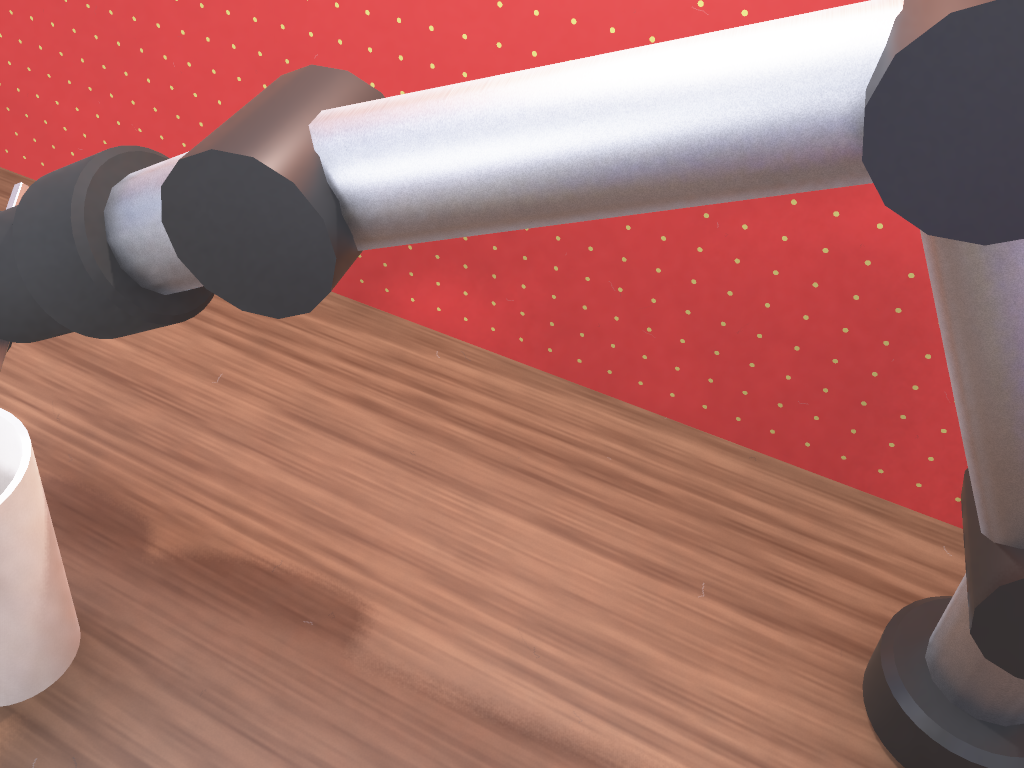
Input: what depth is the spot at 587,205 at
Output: 10.7 inches
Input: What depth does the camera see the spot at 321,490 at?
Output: 19.3 inches
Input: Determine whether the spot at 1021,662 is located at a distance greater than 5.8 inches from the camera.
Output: yes
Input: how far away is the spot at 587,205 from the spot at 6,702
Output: 12.6 inches
